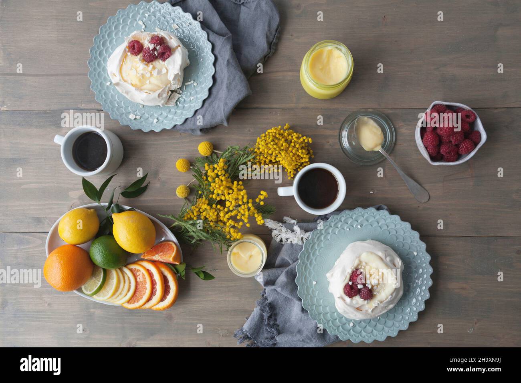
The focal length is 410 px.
### how long is the thing, the white coffee cup near [110, 150]
In centimetres, please. A rough figure will do.
10

### Width of the citrus fruit platter please. In centimetres, please. A rough figure will do.
19

### How far does the metal spoon extend at its longest? In centimetres, please. A rough figure will do.
16

### Wider than 30 centimeters? I mean the blue scalloped plate near [328, 255]. Return a boolean.
false

### Tell me the width of the white coffee cup near [110, 150] in the real world. In centimetres, please. A rough figure will do.
7

### How far away from the viewer does the white coffee cup near [110, 150] sit? In centimetres, please. A rough figure will do.
59

